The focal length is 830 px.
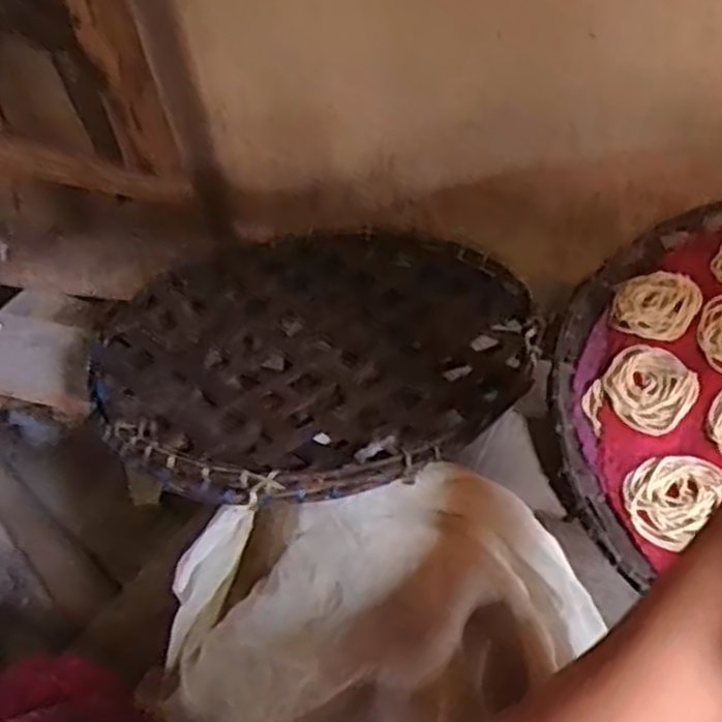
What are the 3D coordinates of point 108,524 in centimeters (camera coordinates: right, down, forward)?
(-35.0, 22.8, 115.7)

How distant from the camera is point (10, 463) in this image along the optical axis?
1440mm

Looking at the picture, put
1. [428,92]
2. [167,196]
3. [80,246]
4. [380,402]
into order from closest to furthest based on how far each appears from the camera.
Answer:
1. [380,402]
2. [80,246]
3. [428,92]
4. [167,196]

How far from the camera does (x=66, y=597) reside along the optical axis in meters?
1.15

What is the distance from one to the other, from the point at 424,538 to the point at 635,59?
0.59 metres

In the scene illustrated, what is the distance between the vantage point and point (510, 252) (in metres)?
1.06

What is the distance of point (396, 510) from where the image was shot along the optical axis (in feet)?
1.67

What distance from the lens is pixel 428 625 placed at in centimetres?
48.4

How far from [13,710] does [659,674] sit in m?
0.49

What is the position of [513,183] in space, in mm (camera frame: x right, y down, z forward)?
(180, -207, 984)

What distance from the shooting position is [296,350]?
25.99 inches

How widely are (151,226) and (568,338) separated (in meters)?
0.67

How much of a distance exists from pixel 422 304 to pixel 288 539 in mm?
236

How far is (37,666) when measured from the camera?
0.63m

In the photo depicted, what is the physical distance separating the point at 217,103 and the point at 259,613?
85.2 centimetres

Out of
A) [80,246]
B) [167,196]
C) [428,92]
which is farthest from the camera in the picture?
[167,196]

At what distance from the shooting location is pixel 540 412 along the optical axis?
630 millimetres

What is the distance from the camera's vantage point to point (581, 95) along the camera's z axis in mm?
885

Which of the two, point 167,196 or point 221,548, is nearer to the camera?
point 221,548

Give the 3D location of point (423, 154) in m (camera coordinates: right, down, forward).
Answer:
(0.077, -0.249, 1.023)

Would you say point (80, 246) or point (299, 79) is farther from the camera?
point (299, 79)

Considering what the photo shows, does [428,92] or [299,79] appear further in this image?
[299,79]

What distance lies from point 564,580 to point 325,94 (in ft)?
2.43
